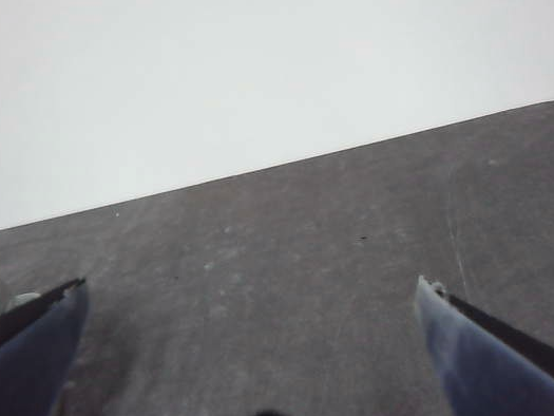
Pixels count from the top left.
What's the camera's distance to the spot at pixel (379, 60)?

72.7 cm

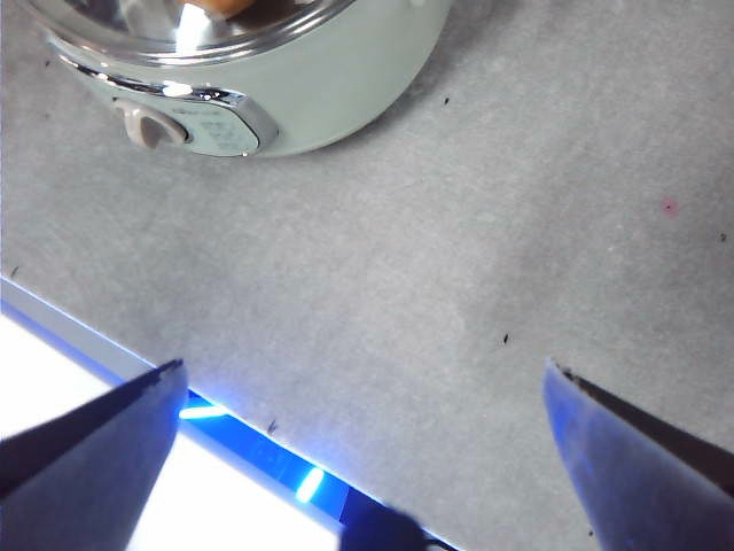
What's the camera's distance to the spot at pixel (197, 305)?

36.1 cm

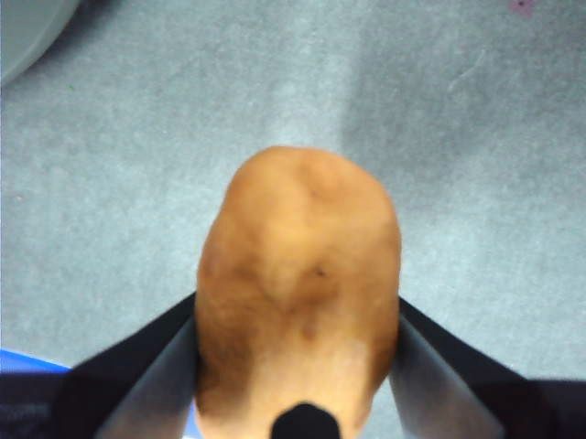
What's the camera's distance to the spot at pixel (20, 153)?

23.6 cm

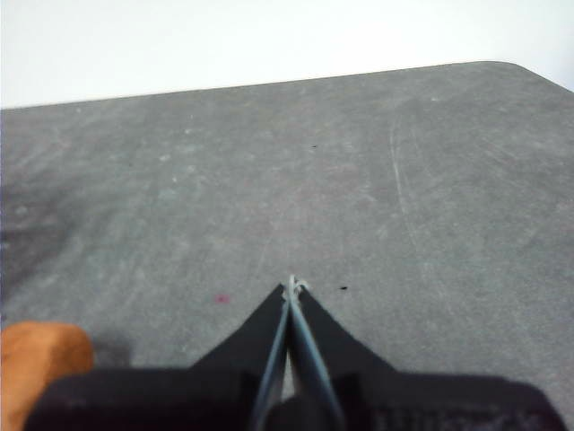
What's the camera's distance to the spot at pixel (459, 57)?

73.1 cm

